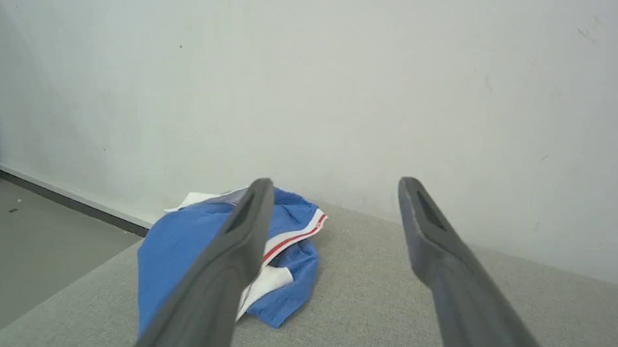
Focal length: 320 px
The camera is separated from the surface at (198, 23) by 0.70m.
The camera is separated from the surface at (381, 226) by 0.51m.
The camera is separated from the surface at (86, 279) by 0.39m.
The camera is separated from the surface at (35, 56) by 0.99m.
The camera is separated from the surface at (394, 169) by 0.63m.
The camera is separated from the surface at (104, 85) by 0.90m.
